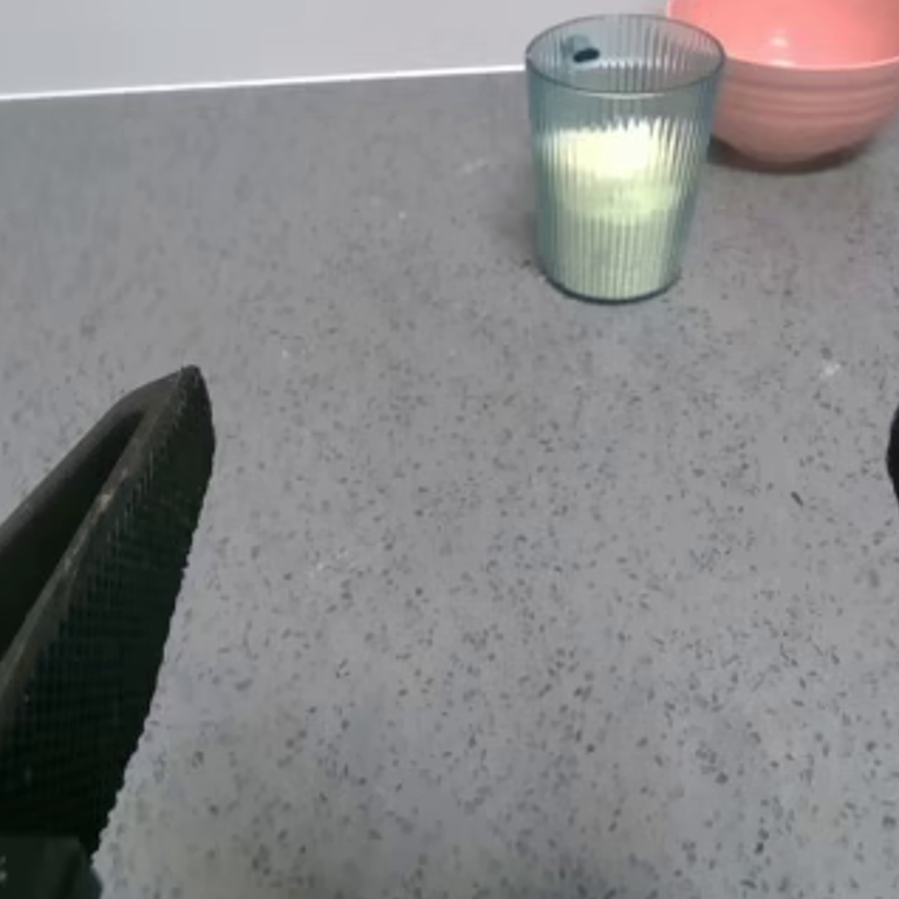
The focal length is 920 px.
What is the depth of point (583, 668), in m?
0.30
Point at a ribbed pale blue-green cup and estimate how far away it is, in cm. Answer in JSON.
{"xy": [620, 69], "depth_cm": 42.0}
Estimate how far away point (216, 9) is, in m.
0.61
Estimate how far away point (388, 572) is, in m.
0.34
